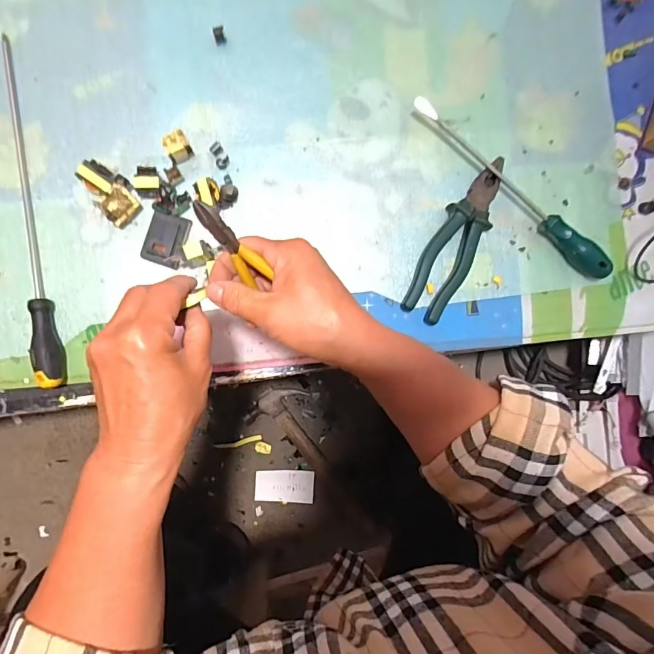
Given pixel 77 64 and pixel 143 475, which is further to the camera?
pixel 77 64

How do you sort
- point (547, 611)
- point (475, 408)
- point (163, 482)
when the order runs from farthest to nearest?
point (475, 408) > point (163, 482) > point (547, 611)

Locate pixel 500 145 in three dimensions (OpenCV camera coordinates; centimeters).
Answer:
(19.8, -20.8, 51.1)

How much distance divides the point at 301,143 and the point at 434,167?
156mm

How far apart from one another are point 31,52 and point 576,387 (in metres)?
0.937

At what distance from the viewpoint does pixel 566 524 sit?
0.887ft

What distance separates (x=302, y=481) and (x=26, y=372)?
487mm

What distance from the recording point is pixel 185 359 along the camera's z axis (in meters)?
0.273

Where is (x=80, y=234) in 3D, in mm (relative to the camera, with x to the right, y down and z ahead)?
(-278, -105, 465)

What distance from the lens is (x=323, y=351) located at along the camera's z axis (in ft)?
0.925

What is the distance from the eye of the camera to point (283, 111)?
0.491 m

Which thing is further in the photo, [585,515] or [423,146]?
[423,146]

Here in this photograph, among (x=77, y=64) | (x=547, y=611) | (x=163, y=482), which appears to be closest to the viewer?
(x=547, y=611)

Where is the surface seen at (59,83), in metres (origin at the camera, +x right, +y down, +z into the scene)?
(-0.301, -0.273, 0.468)

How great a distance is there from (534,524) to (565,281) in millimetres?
339

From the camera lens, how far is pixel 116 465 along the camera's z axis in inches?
9.89

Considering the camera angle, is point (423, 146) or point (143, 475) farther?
point (423, 146)

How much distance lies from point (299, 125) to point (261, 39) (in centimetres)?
10.7

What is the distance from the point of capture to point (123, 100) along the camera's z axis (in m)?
0.475

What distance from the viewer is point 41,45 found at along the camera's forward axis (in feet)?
1.541

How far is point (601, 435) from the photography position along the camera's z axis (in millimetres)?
808

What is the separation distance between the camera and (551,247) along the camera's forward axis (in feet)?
1.699

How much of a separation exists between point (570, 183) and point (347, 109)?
10.83 inches
